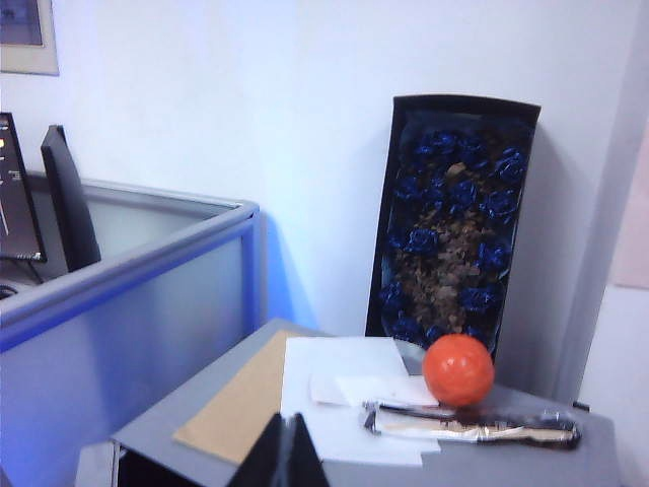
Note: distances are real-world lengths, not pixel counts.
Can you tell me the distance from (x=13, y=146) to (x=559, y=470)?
1.113 meters

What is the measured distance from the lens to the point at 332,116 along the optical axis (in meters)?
0.866

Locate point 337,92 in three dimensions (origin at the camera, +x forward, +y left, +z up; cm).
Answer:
(84.9, -1.2, 27.4)

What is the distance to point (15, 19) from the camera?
1074 millimetres

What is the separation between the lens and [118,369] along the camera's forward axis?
2.143ft

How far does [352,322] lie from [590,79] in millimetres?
607

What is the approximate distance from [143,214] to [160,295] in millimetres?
417

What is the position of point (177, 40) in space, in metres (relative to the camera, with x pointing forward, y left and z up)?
(0.944, 0.310, 0.411)

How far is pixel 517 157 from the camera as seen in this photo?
0.694 m

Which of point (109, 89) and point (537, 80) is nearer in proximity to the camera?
point (537, 80)

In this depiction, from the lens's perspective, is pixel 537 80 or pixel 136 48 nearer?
pixel 537 80

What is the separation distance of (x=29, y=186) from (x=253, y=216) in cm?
52.6

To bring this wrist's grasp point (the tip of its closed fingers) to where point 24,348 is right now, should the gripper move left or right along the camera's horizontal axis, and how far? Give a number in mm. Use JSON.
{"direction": "left", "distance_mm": 327}

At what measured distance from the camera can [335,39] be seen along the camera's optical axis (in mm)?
822

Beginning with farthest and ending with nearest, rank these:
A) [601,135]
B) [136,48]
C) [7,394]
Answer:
[136,48] → [601,135] → [7,394]

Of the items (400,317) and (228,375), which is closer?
(228,375)

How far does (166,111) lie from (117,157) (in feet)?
0.638

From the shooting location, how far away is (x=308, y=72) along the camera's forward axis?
858mm

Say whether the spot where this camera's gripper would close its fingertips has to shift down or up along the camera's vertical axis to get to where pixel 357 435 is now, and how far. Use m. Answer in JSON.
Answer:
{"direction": "down", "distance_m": 0.157}

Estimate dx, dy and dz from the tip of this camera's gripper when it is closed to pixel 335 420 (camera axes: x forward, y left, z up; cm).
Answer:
(38.6, -1.4, -14.9)

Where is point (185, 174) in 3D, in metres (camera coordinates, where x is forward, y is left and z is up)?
(1.033, 0.325, 0.152)

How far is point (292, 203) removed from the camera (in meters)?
0.953

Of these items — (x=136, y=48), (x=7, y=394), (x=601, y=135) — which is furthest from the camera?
(x=136, y=48)

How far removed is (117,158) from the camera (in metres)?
1.096

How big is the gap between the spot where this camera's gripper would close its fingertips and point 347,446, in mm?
390

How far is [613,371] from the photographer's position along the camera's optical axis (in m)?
0.627

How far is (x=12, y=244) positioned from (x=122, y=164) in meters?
0.307
